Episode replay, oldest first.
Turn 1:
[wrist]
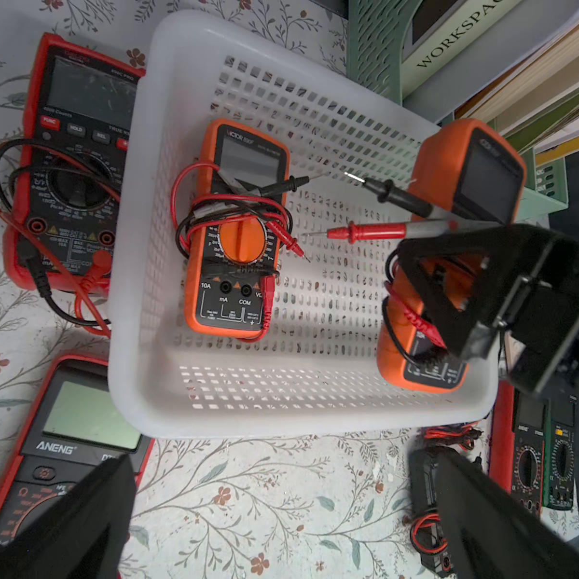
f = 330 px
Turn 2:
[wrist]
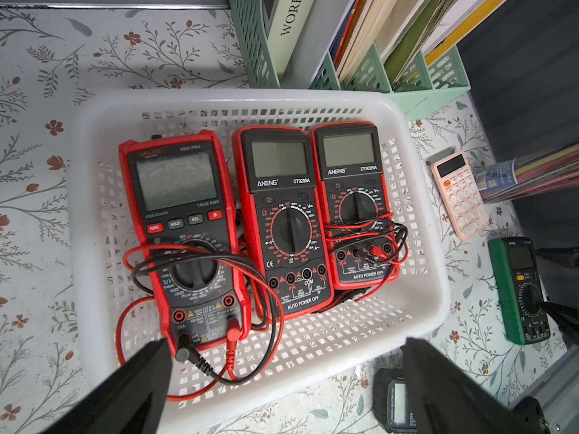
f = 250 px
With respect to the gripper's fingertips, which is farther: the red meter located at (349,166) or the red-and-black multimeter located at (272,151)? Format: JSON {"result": "red meter"}
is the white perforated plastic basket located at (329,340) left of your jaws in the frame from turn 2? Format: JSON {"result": false}
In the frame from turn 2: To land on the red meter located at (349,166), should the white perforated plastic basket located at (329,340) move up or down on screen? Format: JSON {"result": "up"}
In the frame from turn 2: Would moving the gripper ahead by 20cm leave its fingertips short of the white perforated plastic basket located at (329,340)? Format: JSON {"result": false}
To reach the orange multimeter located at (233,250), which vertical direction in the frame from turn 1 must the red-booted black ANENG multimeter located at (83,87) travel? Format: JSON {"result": "down"}
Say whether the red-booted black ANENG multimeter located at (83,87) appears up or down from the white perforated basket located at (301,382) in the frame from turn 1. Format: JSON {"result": "up"}
